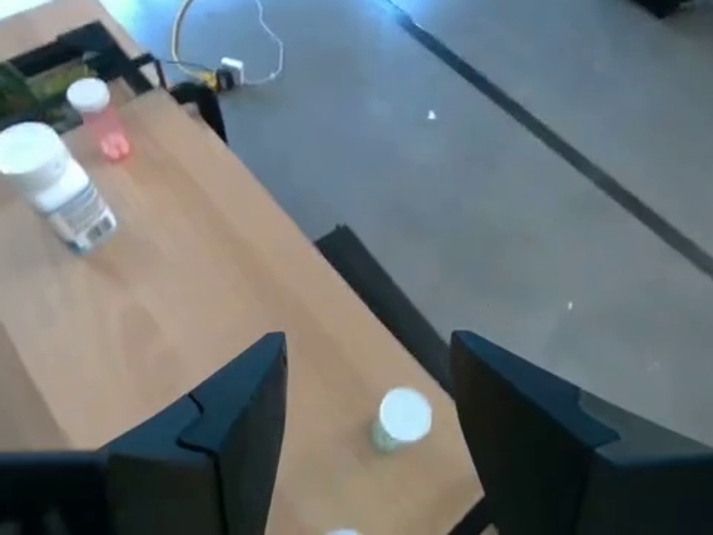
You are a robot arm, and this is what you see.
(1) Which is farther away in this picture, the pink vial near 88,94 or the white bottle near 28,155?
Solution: pink vial
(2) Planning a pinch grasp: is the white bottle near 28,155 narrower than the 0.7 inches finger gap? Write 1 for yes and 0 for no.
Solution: 0
